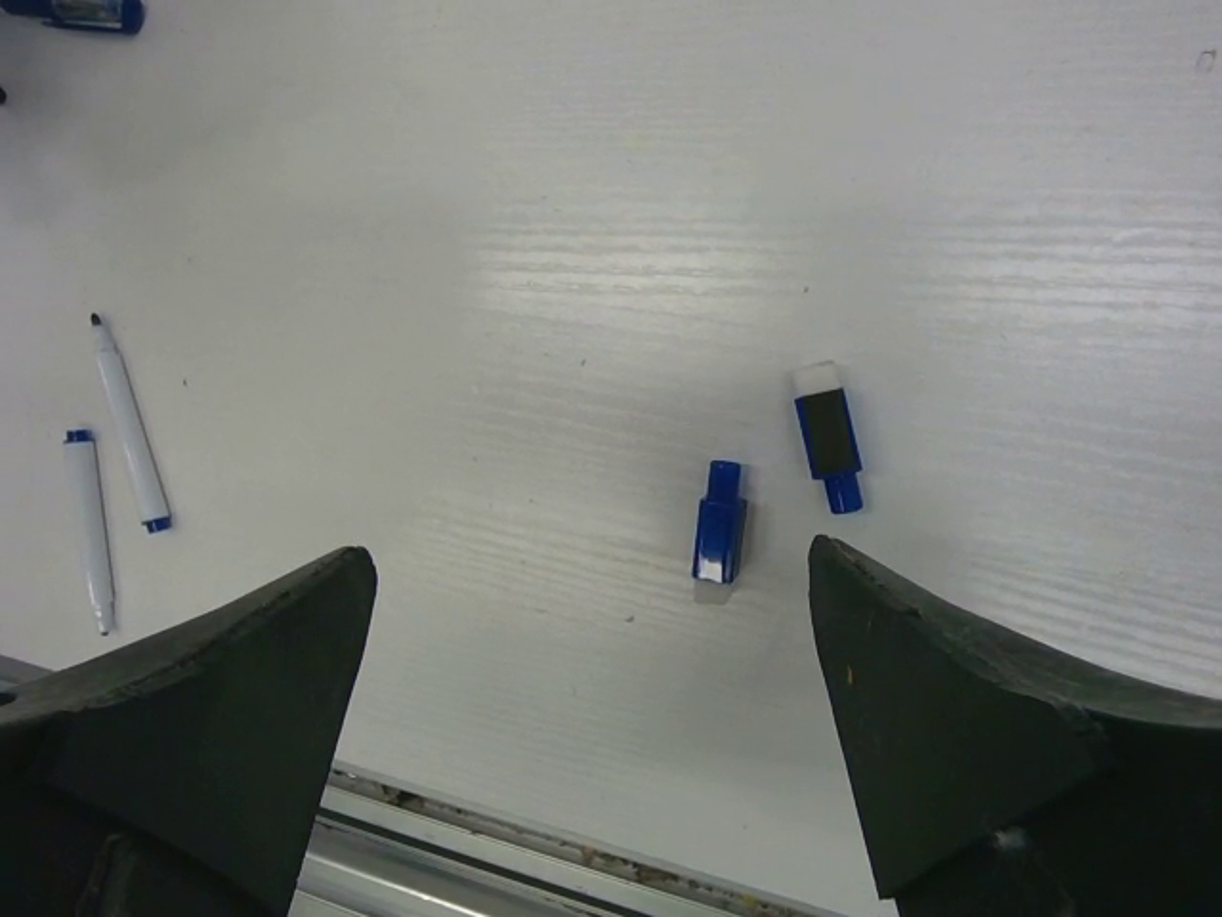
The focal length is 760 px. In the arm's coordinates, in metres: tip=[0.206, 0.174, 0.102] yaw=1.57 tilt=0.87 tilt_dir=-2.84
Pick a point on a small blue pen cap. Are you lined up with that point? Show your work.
Small blue pen cap: at (722, 511)
Where the gripper would land if it went straight down: (688, 514)
Offset right in the picture ≈ 0.013 m
Offset up in the picture ≈ 0.003 m
Picture right, in the arm's axes = (cos(yaw), sin(yaw)) = (cos(1.57), sin(1.57)) = (0.001, 1.000)
Picture up, in the arm's axes = (-sin(yaw), cos(yaw)) = (-1.000, 0.001)
Move = offset right × picture right + offset up × picture up = 0.013 × (0.001, 1.000) + 0.003 × (-1.000, 0.001) = (-0.003, 0.013) m
New position = tip + move = (0.206, 0.174) + (-0.003, 0.013) = (0.203, 0.187) m
Length of the move = √((-0.003)² + 0.013²) = 0.013 m
Lined up (within 0.02 m)? 0.013 < 0.02, so yes
